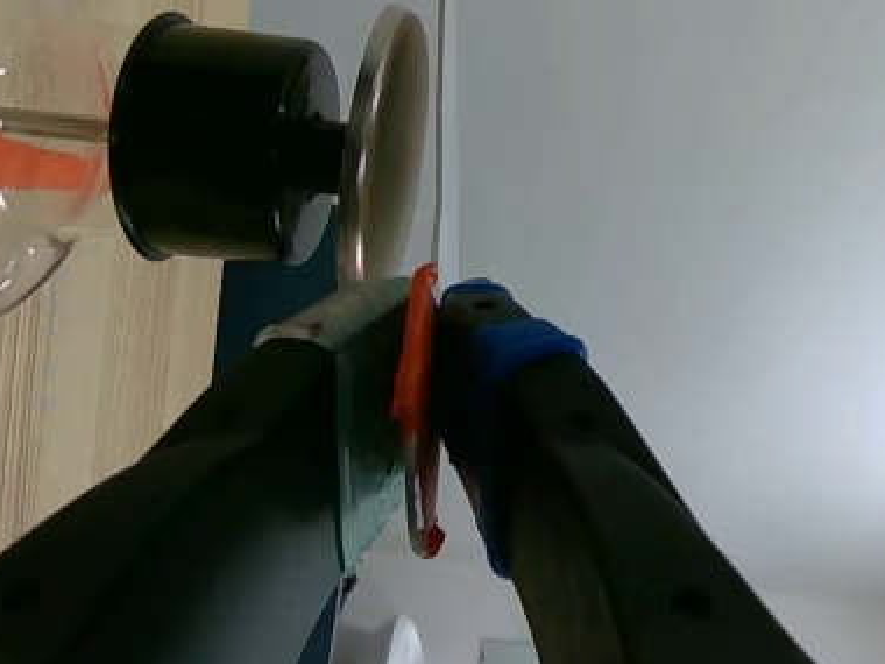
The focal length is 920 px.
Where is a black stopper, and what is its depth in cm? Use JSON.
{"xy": [222, 133], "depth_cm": 13.3}
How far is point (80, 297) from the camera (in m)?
0.36
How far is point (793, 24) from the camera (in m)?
1.13
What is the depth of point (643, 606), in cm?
6.7
